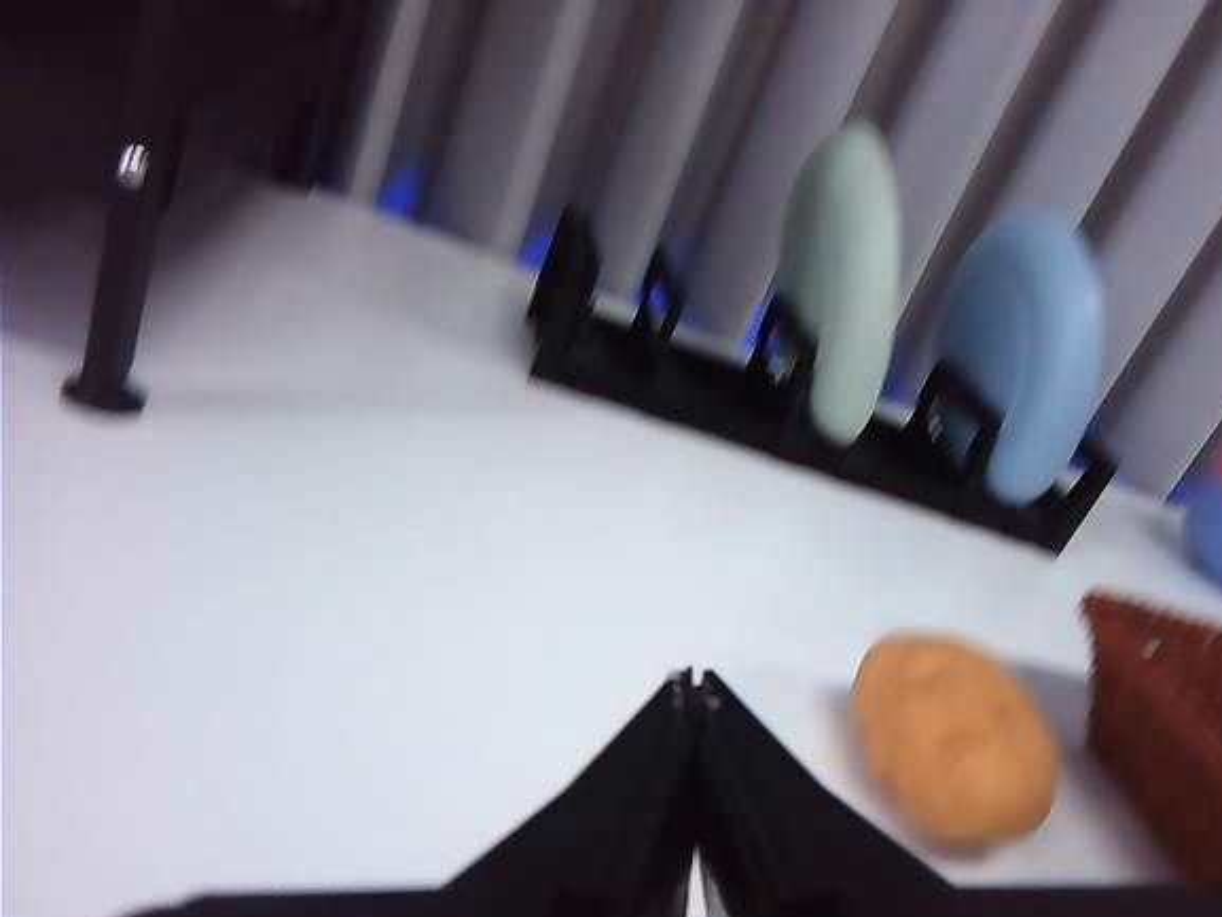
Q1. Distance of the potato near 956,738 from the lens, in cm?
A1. approximately 33.0 cm

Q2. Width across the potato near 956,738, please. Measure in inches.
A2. approximately 3.5 in

